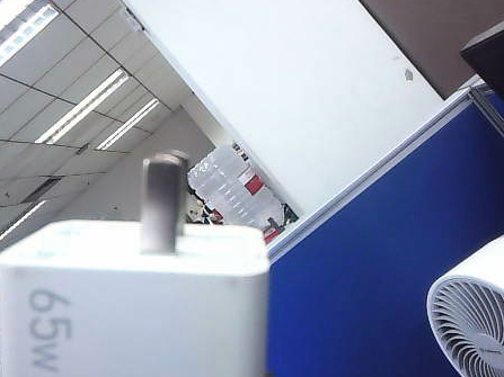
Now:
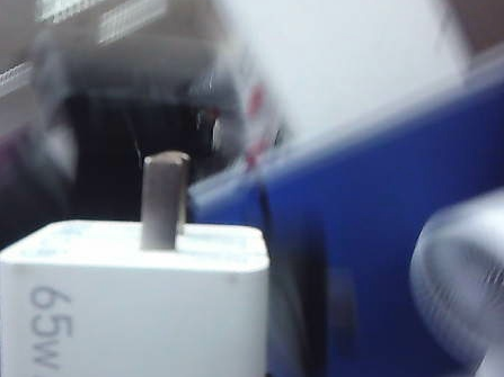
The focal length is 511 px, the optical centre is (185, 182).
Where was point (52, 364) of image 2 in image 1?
moved
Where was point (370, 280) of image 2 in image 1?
[392, 362]
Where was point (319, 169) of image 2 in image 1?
[309, 260]
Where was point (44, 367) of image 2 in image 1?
moved
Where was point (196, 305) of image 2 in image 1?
moved
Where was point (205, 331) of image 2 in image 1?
moved
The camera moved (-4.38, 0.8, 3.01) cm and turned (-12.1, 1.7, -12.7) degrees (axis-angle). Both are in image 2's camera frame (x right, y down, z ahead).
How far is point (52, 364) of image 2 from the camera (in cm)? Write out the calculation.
Match in image 1: it moved, so can't triangulate
Depth ≈ 7.8 cm
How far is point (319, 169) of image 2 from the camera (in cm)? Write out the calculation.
Match in image 1: (309, 260)
Lens distortion: small
Corrected for the turn = (309, 260) rotated by (12.1, -1.7, 12.7) degrees = (283, 175)
Shift in x = 283 - 319 = -36 px
Pixels from centre = 283 - 185 = 98 px
Depth = (focal length · move right - pixels from centre · move ahead) / shift = (511 · (-4.38) - 98 · 3.01) / (-36) = (-2238.18 - 294.98) / (-36) = -2533.16 / (-36) = 70.4 cm
